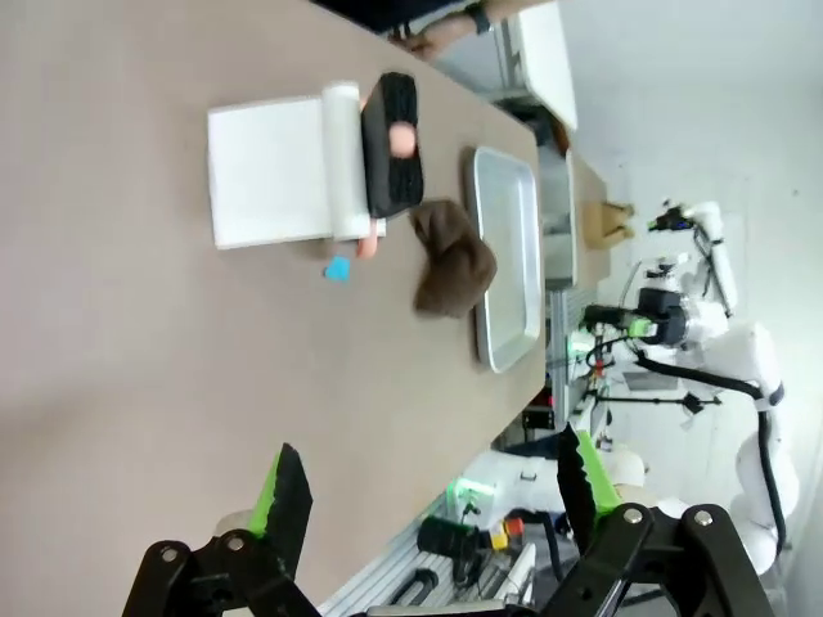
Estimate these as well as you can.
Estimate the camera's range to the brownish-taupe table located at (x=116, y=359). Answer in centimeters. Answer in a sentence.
Looking through the camera, the brownish-taupe table located at (x=116, y=359) is about 24cm away.
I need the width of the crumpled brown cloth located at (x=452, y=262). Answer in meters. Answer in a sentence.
The real width of the crumpled brown cloth located at (x=452, y=262) is roughly 0.09m.
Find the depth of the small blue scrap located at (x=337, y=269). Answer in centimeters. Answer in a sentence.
From the viewpoint of this photo, the small blue scrap located at (x=337, y=269) is 42cm away.
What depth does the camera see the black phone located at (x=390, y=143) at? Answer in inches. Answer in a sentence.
The range from the camera to the black phone located at (x=390, y=143) is 10in.
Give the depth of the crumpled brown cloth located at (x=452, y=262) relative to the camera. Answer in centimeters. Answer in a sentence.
The distance from the camera to the crumpled brown cloth located at (x=452, y=262) is 56cm.
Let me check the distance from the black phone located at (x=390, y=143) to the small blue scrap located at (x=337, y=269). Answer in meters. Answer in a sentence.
The distance from the black phone located at (x=390, y=143) to the small blue scrap located at (x=337, y=269) is 0.19m.
